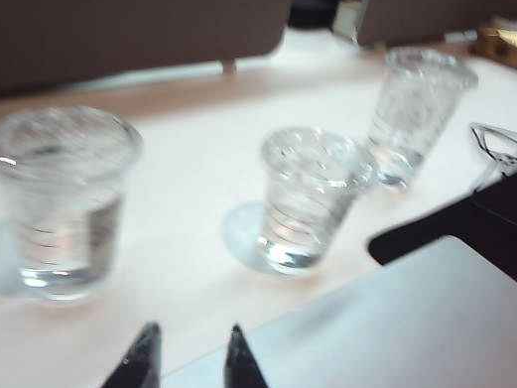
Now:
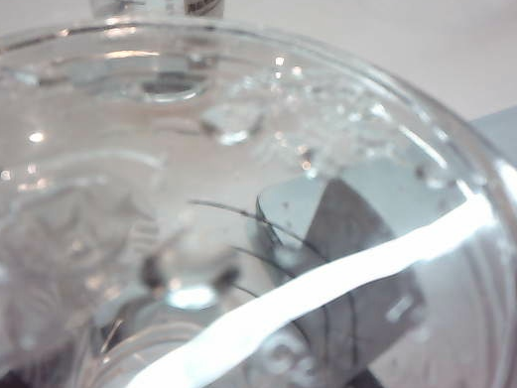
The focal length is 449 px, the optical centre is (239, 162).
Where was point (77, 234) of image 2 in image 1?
out of view
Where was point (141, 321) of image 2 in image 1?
out of view
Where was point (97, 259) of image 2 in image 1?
out of view
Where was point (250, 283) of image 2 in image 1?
out of view
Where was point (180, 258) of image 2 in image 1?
out of view
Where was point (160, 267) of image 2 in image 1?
out of view
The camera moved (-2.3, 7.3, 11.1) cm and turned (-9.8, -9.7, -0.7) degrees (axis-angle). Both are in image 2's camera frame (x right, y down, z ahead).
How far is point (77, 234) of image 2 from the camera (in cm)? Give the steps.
Same point in image 1: out of view, so can't triangulate
Estimated depth ≈ 20.1 cm
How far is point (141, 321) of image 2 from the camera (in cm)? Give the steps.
Same point in image 1: out of view, so can't triangulate
Estimated depth ≈ 17.5 cm
